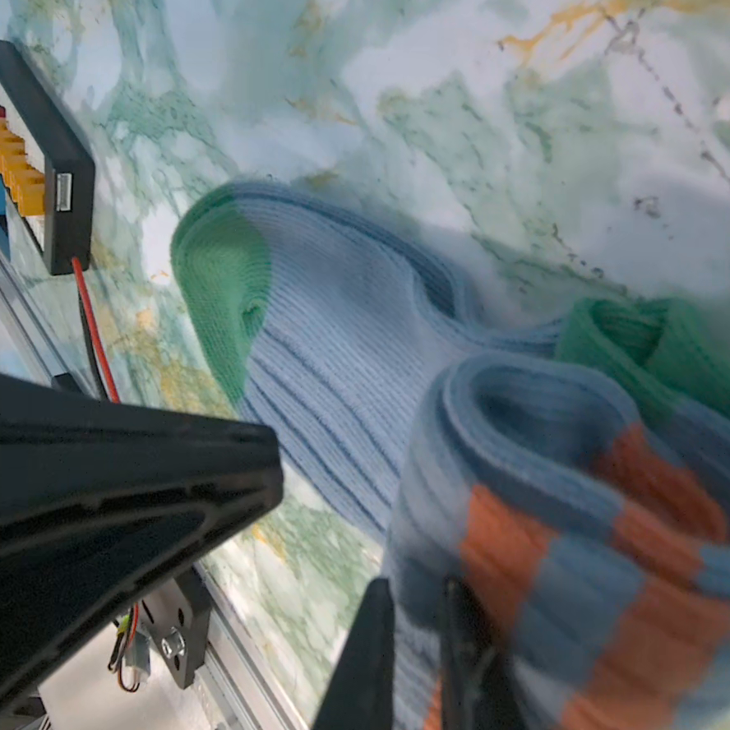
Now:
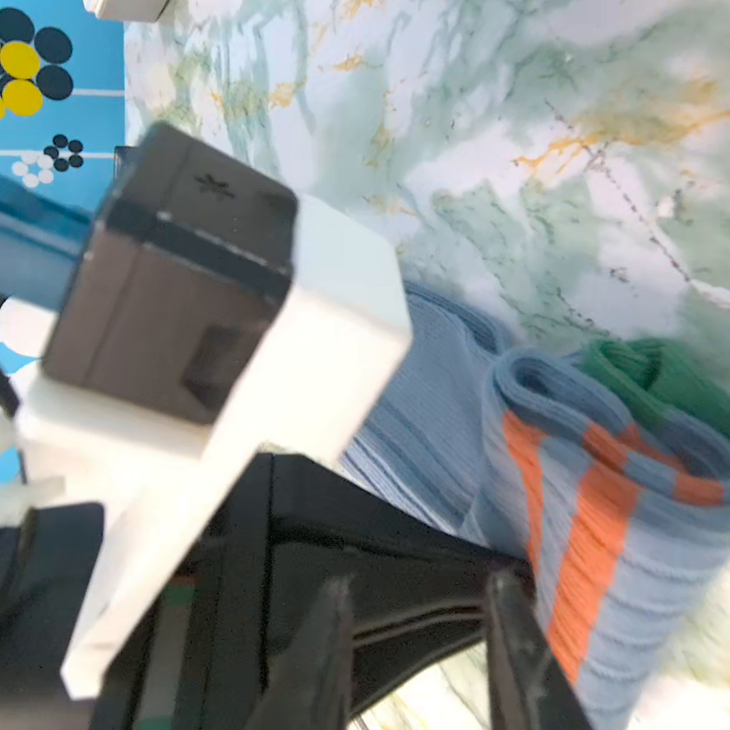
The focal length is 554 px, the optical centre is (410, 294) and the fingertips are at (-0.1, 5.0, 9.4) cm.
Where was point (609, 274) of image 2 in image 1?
[632, 207]
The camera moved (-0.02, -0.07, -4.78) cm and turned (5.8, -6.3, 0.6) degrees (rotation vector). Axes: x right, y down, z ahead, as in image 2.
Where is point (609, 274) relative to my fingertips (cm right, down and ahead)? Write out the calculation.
In image 1: (632, 207)
Lens distortion: small
Corrected for the turn = (632, 207) rotated by (-5.8, 6.3, -0.6) degrees = (703, 258)
Disparity in x = 703 - 609 = 94 px
Pixels from centre = 703 - 410 = 293 px
Depth = (focal length * move right - pixels from centre * move ahead) / disparity = (554 * (-0.02) - 293 * (-4.78)) / 94 = (-11.08 - (-1400.54)) / 94 = 1389.46 / 94 = 14.8 cm
Right of the camera = (x - centre x) * depth / focal length = (609 - 410) * 14.8 / 554 = 5.3 cm
Down from the camera = (y - centre y) * depth / focal length = (274 - 294) * 14.8 / 554 = -0.5 cm
Offset = (right, down, depth) - fingertips = (5.3, -0.5, 14.8) - (-0.1, 5.0, 9.4) = (5.4, -5.5, 5.4) cm
Would closing now pinch that exact spot? no
